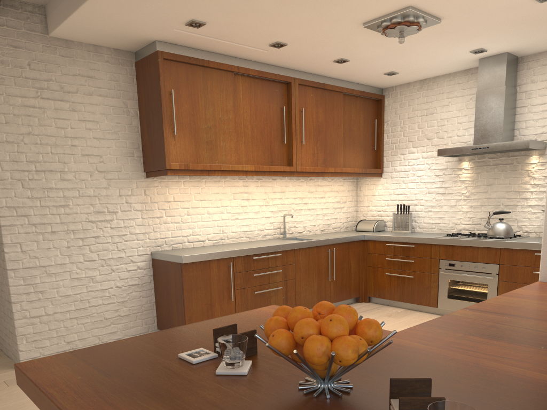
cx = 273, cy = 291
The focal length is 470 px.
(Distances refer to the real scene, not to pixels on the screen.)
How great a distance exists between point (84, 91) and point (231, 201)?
1857 mm

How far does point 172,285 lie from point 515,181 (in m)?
3.91

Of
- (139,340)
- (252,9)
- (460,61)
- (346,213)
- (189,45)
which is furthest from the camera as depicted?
(346,213)

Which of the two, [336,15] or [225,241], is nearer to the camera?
[336,15]

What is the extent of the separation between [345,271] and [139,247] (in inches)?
102

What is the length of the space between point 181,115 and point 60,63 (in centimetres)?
108

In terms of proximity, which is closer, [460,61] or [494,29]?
[494,29]

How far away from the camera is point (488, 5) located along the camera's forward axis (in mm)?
3558

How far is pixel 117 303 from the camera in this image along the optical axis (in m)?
4.63

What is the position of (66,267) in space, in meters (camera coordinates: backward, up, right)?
(-4.26, 0.22, -1.89)

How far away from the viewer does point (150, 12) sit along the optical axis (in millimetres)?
3496

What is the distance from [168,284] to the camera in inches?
182

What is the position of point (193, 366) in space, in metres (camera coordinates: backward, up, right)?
(-1.43, -0.23, -0.25)

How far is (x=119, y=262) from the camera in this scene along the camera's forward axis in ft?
15.0

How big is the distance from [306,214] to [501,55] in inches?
109

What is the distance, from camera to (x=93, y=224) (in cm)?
437

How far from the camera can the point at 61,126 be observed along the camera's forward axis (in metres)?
4.08

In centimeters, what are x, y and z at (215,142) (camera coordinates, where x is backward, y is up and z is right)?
(-464, 148, -58)

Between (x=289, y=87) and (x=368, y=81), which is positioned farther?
(x=368, y=81)

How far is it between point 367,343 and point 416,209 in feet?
17.6

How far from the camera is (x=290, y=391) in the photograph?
1.23 metres

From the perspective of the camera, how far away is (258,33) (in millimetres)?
4020

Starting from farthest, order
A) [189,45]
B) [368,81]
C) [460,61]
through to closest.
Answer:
[368,81]
[460,61]
[189,45]
